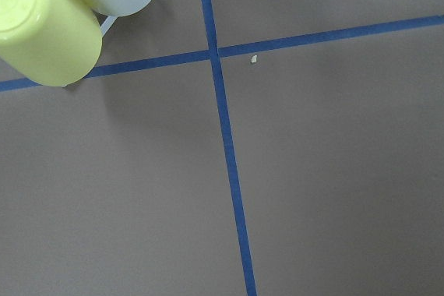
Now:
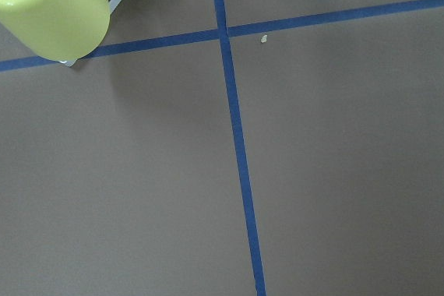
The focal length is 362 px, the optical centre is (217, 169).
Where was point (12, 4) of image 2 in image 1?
[6, 38]
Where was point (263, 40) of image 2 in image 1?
[253, 61]
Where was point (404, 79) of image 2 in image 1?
[391, 97]
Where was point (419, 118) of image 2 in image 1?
[406, 135]
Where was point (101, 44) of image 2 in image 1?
[94, 67]
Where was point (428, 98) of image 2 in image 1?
[415, 115]
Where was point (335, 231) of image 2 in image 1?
[326, 247]
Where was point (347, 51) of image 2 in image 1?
[336, 70]
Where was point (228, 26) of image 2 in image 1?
[219, 46]
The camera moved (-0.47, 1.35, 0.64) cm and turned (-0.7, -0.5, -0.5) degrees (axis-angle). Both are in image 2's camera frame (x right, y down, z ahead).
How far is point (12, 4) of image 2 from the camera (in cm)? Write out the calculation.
In image 1: (6, 38)
Lens distortion: small
With the camera's turn undone = (6, 38) rotated by (0.7, 0.5, 0.5) degrees = (10, 32)
Shift in y = 32 − 4 = 28 px
Pixels from centre = 32 − 169 = -137 px
Depth = (focal length × move down − pixels from centre × move ahead) / shift = (362 × 1.35 − (-137) × 0.64) / 28 = (488.7 − (-87.68)) / 28 = 576.38 / 28 = 20.6 cm
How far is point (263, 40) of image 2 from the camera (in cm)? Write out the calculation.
In image 1: (253, 61)
Lens distortion: small
With the camera's turn undone = (253, 61) rotated by (0.7, 0.5, 0.5) degrees = (257, 56)
Shift in y = 56 − 40 = 16 px
Pixels from centre = 56 − 169 = -113 px
Depth = (focal length × move down − pixels from centre × move ahead) / shift = (362 × 1.35 − (-113) × 0.64) / 16 = (488.7 − (-72.32)) / 16 = 561.02 / 16 = 35.1 cm
